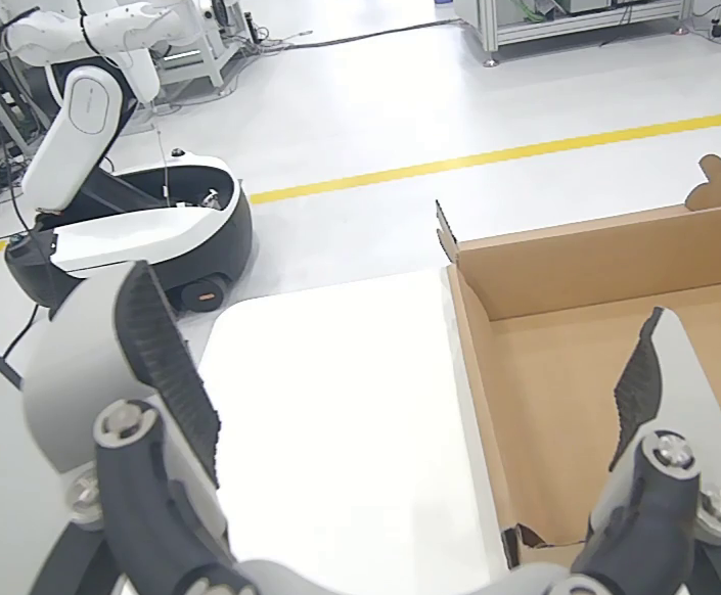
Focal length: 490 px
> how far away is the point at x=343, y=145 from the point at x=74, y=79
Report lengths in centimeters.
Roughly 131.9cm in a straight line.
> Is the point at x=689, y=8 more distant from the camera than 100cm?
Yes
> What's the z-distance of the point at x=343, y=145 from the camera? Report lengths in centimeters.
That's 241.9cm.
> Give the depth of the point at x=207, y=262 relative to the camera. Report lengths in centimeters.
Approximately 157.4cm.
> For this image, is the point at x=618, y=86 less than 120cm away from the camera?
No
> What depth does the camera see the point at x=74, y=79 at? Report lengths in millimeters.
It's roughly 1298mm from the lens.
